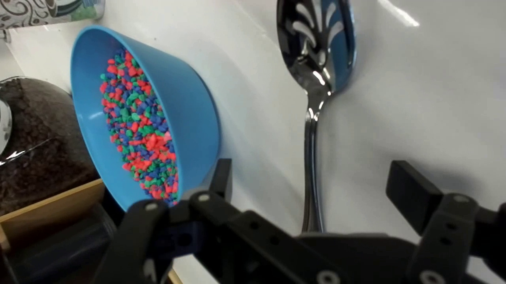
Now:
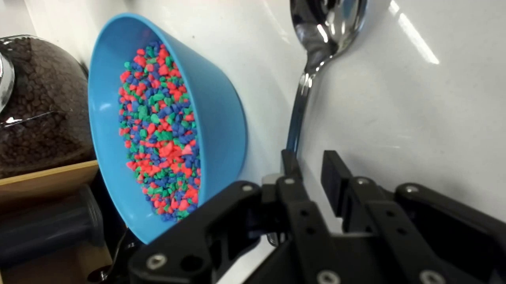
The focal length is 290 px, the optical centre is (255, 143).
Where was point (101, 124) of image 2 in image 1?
[93, 135]
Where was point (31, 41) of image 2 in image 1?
[20, 81]
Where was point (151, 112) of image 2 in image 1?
[131, 111]
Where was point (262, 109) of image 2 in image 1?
[224, 85]
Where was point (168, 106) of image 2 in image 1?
[143, 102]
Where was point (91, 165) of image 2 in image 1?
[98, 183]
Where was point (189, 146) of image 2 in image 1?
[168, 133]
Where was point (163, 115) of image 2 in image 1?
[141, 111]
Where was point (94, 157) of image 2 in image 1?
[97, 174]
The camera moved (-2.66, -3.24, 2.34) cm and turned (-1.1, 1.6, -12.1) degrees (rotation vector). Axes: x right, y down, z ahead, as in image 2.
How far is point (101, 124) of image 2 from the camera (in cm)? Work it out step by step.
Same point in image 1: (93, 135)
Lens distortion: small
With the camera's turn undone = (93, 135) rotated by (1.1, -1.6, 12.1) degrees = (88, 94)
Parallax in y = 94 − 124 = -30 px
Pixels from centre = 94 − 143 = -49 px
Depth = (focal length × move down − pixels from centre × move ahead) ÷ parallax = (290 × (-3.24) − (-49) × 2.34) ÷ (-30) = (-939.6 − (-114.66)) ÷ (-30) = -824.94 ÷ (-30) = 27.5 cm
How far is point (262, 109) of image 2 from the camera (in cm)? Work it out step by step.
Same point in image 1: (224, 85)
Lens distortion: small
With the camera's turn undone = (224, 85) rotated by (1.1, -1.6, 12.1) degrees = (229, 73)
Parallax in y = 73 − 109 = -36 px
Pixels from centre = 73 − 143 = -70 px
Depth = (focal length × move down − pixels from centre × move ahead) ÷ parallax = (290 × (-3.24) − (-70) × 2.34) ÷ (-36) = (-939.6 − (-163.8)) ÷ (-36) = -775.8 ÷ (-36) = 21.5 cm
